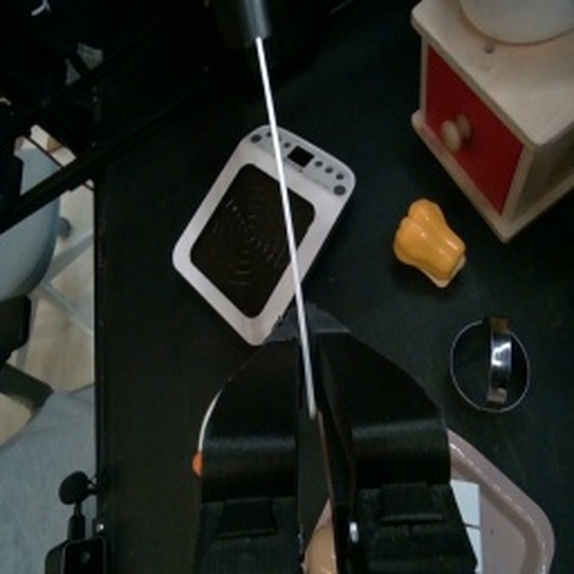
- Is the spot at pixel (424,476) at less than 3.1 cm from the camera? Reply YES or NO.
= NO.
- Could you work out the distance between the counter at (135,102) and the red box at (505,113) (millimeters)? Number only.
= 629
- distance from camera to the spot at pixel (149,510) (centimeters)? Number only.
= 39.9
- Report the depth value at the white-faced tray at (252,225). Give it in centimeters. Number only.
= 46.3
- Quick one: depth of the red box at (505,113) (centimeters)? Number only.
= 29.3
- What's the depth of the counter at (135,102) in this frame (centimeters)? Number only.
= 67.3
